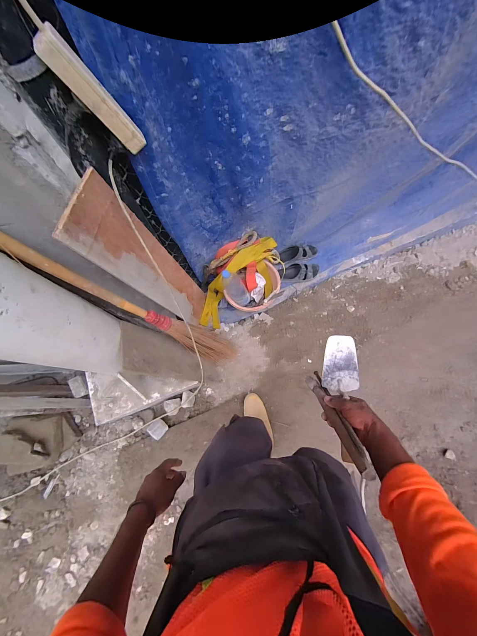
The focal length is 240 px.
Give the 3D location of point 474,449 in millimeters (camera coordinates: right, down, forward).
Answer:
(1072, 597, 1084)

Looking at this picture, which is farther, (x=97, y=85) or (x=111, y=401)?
(x=111, y=401)

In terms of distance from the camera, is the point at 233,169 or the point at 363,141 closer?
the point at 233,169

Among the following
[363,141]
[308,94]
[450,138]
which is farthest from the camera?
[450,138]

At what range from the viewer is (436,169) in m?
1.253

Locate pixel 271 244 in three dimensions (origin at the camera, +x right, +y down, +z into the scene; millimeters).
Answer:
(165, -363, 1176)

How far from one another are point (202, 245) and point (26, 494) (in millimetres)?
1498

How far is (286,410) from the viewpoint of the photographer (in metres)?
1.198

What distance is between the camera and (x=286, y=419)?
1183 mm

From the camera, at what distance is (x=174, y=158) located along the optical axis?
69.2 cm

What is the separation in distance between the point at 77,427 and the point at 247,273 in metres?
1.176

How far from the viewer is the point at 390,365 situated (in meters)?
1.241

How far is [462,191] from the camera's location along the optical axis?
139.9 centimetres

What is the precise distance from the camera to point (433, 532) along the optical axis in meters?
0.308

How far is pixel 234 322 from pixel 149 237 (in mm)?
688

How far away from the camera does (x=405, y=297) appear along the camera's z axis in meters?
1.350

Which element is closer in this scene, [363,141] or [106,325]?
[106,325]

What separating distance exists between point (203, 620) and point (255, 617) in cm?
4.6

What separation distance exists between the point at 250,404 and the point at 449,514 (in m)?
0.888

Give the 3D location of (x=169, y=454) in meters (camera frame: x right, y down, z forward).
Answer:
(-0.342, 0.674, 1.179)

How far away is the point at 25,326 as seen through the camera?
50.8cm

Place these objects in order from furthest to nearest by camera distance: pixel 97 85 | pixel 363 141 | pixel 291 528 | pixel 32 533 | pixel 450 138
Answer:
pixel 32 533 → pixel 450 138 → pixel 363 141 → pixel 97 85 → pixel 291 528

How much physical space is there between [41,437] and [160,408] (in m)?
0.523
